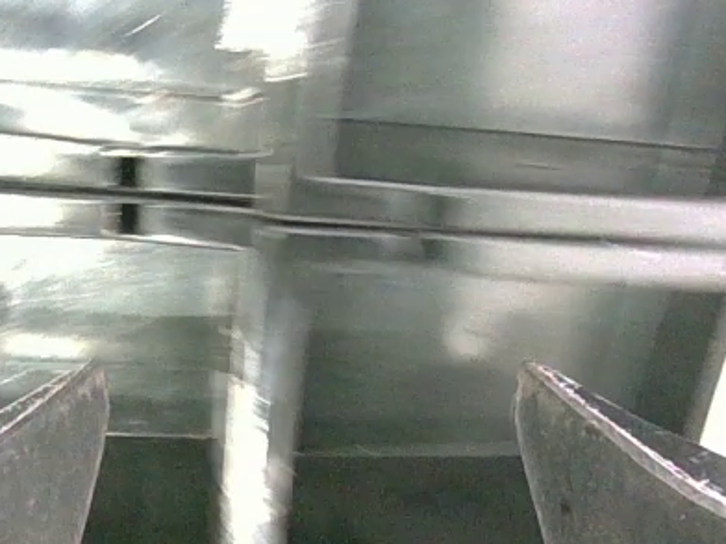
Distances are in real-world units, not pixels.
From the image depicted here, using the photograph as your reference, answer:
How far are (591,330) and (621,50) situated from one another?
0.338 ft

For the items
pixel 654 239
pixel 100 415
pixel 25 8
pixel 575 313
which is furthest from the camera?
pixel 575 313

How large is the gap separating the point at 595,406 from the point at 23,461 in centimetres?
8.9

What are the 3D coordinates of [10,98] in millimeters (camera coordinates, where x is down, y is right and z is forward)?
(-52, -106, 212)

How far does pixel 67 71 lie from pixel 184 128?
38mm

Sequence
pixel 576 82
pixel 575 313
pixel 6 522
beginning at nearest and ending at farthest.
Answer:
pixel 6 522 → pixel 576 82 → pixel 575 313

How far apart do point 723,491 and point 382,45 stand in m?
0.179

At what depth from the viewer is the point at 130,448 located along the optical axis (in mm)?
250

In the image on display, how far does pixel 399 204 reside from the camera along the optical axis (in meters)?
0.161

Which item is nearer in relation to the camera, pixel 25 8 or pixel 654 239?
pixel 654 239

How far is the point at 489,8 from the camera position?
0.766ft

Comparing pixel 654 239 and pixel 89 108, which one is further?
pixel 89 108

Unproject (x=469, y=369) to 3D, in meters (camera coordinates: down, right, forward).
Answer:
(0.037, 0.040, 0.279)

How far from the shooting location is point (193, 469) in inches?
9.63

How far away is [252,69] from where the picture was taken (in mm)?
224

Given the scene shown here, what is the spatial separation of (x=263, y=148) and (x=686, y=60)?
17.1 centimetres

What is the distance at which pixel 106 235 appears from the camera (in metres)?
0.155

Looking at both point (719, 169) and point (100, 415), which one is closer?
point (100, 415)

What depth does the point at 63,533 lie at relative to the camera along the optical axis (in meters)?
0.121

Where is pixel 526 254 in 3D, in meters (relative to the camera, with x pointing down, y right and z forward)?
(-0.004, 0.038, 0.173)

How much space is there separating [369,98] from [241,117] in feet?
0.136

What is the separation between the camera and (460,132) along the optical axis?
0.807ft

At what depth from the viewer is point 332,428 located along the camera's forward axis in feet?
0.897
